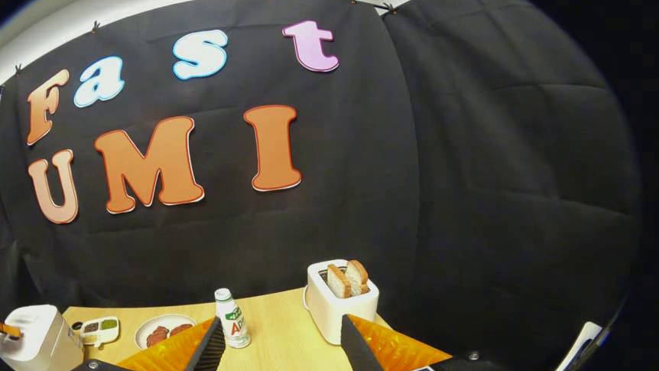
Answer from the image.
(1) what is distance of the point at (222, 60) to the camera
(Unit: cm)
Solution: Estimated at 65.8 centimeters.
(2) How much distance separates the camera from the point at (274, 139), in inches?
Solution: The depth is 29.2 inches.
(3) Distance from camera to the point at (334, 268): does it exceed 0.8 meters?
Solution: no
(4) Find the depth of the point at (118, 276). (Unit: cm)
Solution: The point at (118, 276) sits about 57.4 centimeters away.
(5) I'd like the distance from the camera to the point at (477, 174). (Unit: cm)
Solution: Looks like 73.4 centimeters.
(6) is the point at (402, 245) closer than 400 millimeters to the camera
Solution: no
